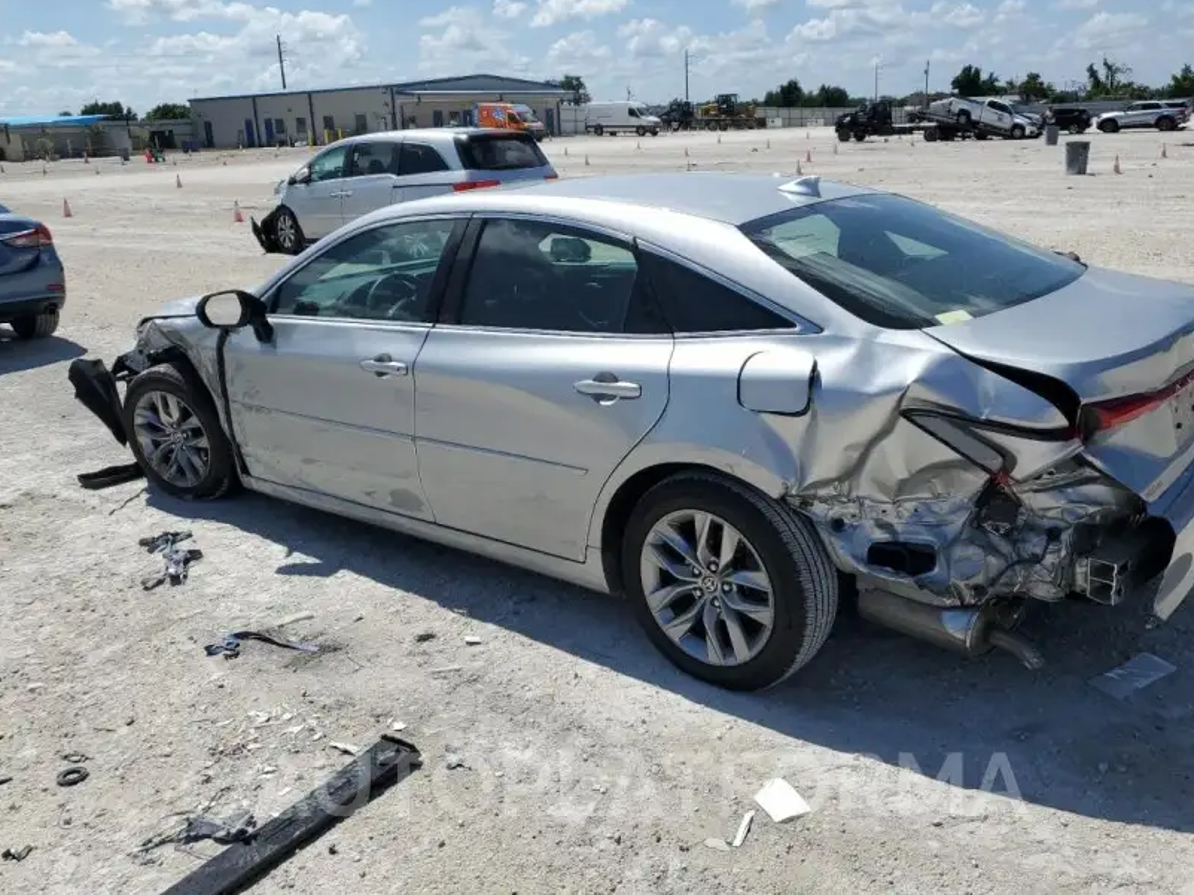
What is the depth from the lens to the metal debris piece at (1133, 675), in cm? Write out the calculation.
Opposite edges: (1091, 683), (1175, 668)
Real size across the line of sight ≈ 28.4 cm
Apparent size = √((1175 - 1091)² + (683 - 668)²) = 85 px
Focal length ≈ 1070 px
Depth = focal length · real size / apparent size = 1070 · 28.4 / 85 = 357.5 cm
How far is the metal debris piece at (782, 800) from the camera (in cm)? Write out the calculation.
Opposite edges: (766, 781), (800, 816)
Real size across the line of sight ≈ 14.0 cm
Apparent size = √((800 - 766)² + (816 - 781)²) = 49 px
Depth = focal length · real size / apparent size = 1070 · 14.0 / 49 = 305.7 cm
